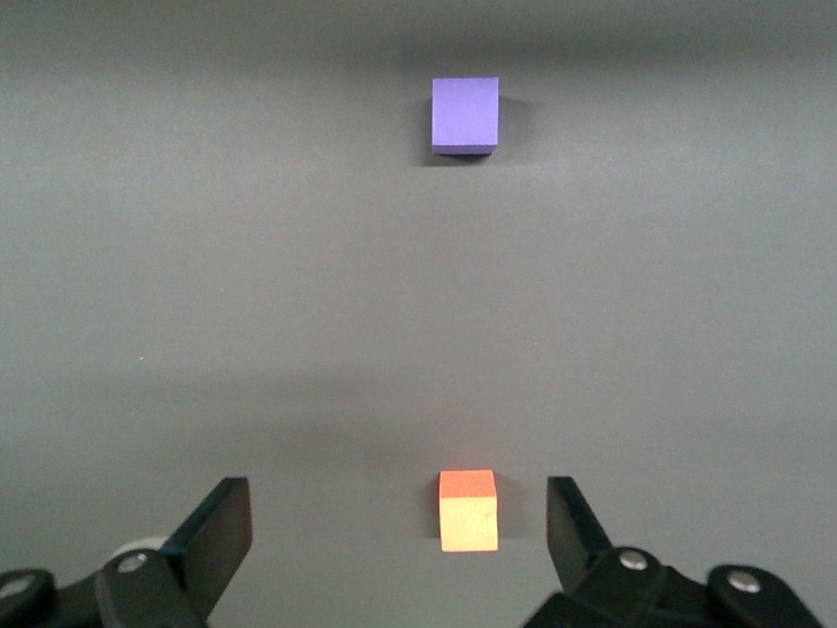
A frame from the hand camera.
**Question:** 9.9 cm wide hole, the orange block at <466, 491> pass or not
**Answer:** Yes.

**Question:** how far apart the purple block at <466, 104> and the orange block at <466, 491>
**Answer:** About 39.3 cm.

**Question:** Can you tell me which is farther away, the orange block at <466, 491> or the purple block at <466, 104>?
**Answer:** The orange block.

